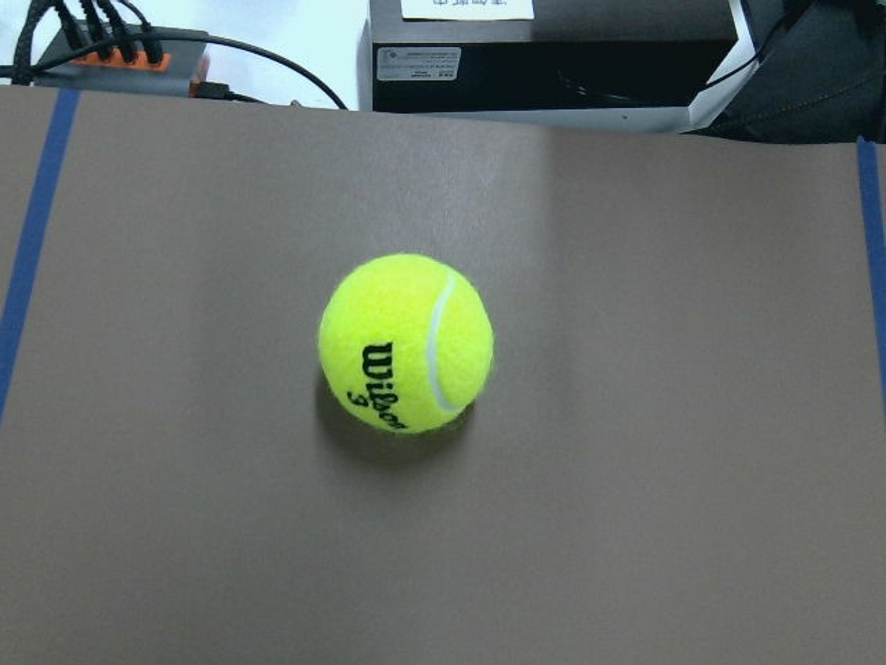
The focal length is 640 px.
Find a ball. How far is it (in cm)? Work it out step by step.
Position in the image: (404, 338)
Endpoints: (366, 422), (445, 265)
Apparent span = √((445 - 366)² + (422 - 265)²) = 176 px
Real span ≈ 6.6 cm
Distance from the camera = focal length · real span / apparent span = 640 · 6.6 / 176 = 24.0 cm
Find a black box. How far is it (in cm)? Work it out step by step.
Position in the image: (591, 54)
Endpoints: (373, 56), (724, 56)
Apparent span = 724 - 373 = 351 px
Real span ≈ 22.1 cm
Distance from the camera = focal length · real span / apparent span = 640 · 22.1 / 351 = 40.3 cm
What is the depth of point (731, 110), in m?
0.40
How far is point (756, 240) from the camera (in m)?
0.32
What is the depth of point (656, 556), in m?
0.27
